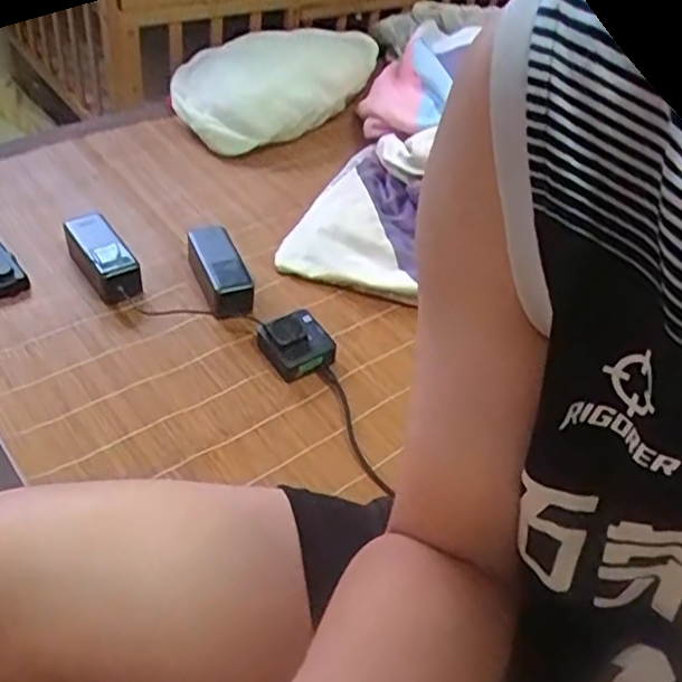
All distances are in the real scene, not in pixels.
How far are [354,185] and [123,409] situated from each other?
0.469m

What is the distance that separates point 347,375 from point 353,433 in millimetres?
87

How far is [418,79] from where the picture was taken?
1.088 meters

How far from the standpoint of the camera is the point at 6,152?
1.074 metres

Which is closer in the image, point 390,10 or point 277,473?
point 277,473

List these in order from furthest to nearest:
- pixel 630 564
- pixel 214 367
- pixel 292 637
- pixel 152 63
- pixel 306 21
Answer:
pixel 306 21 → pixel 152 63 → pixel 214 367 → pixel 292 637 → pixel 630 564

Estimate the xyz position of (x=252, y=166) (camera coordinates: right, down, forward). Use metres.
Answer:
(-0.129, -0.254, 1.016)

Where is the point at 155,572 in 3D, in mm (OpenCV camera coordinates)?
(-121, 152, 458)

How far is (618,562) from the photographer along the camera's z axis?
0.308 metres

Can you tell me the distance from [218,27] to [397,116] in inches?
15.36

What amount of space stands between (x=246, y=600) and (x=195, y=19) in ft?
3.250

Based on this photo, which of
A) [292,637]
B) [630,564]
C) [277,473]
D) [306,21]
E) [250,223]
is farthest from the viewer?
[306,21]

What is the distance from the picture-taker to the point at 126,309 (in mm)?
874

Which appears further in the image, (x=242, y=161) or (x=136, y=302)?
(x=242, y=161)

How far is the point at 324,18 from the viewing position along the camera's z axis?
135.8 centimetres

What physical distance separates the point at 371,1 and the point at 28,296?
0.927 metres

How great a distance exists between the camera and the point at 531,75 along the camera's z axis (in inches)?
9.62

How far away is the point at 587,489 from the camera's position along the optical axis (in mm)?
295

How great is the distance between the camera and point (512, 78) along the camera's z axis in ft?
0.815

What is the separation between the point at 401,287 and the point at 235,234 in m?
0.246

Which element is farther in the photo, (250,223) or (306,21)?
(306,21)

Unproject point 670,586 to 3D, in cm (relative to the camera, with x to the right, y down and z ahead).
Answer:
(14.5, 10.8, 31.0)

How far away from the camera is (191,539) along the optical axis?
1.566 ft
